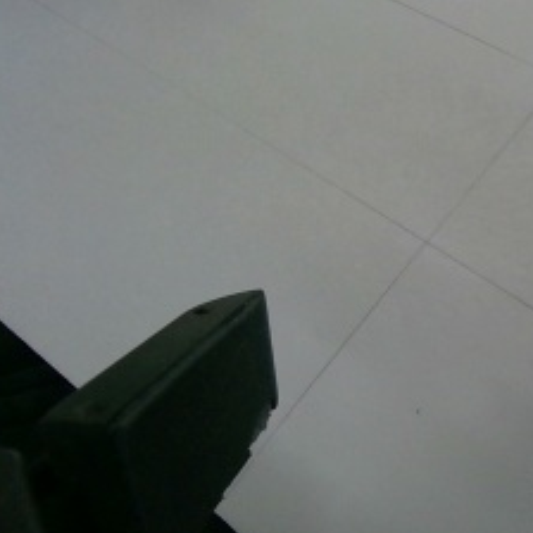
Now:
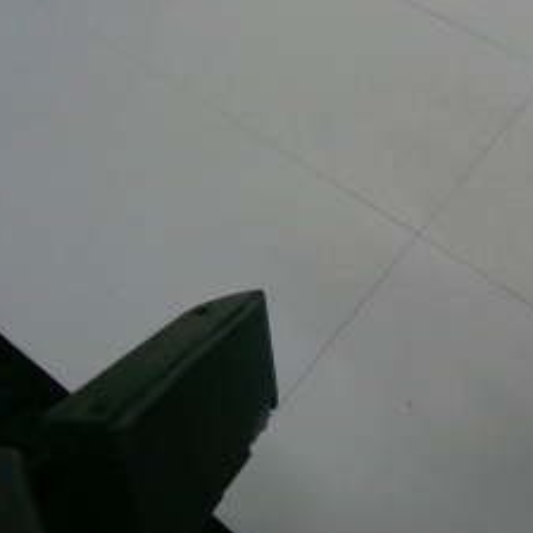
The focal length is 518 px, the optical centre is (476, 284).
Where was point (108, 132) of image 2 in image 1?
[125, 141]
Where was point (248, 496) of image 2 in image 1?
[256, 500]
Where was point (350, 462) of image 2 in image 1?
[358, 468]
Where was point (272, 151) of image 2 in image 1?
[284, 159]
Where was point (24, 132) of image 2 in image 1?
[46, 141]
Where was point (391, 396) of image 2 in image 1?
[399, 402]
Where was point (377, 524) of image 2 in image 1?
[383, 531]
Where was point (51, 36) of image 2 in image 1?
[73, 49]
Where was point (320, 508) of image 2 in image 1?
[327, 513]
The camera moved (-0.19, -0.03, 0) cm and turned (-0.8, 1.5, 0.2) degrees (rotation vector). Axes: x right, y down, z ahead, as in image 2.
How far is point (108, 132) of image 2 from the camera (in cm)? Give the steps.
Same point in image 1: (125, 141)
Lens distortion: small
Without the rotation = (125, 141) rotated by (0.8, -1.5, -0.2) degrees = (103, 132)
Parallax in x = 103 − 108 = -5 px, too small to triangulate
Depth ≈ 20.8 cm
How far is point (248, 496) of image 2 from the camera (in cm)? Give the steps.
Same point in image 1: (256, 500)
Lens distortion: small
Without the rotation = (256, 500) rotated by (0.8, -1.5, -0.2) degrees = (242, 495)
Parallax in x = 242 − 248 = -6 px, too small to triangulate
Depth ≈ 15.7 cm
